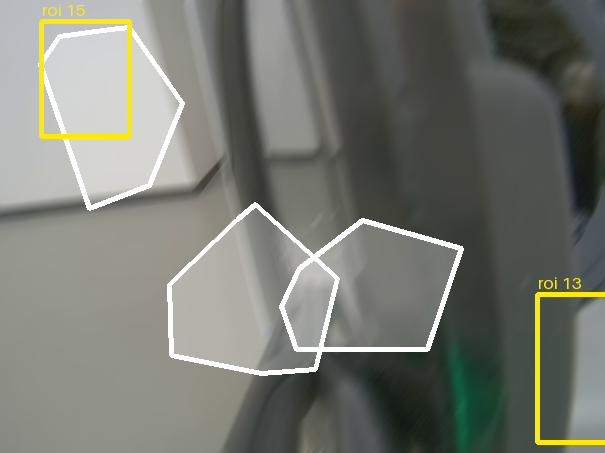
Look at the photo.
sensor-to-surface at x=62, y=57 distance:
1.3 m
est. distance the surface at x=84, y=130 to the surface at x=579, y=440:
1.6 m
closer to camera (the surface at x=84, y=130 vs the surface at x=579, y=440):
the surface at x=579, y=440
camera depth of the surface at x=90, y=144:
1.5 m
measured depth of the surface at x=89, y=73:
1.4 m
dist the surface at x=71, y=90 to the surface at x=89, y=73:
0.1 m
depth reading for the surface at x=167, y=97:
1.5 m
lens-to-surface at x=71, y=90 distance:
1.4 m
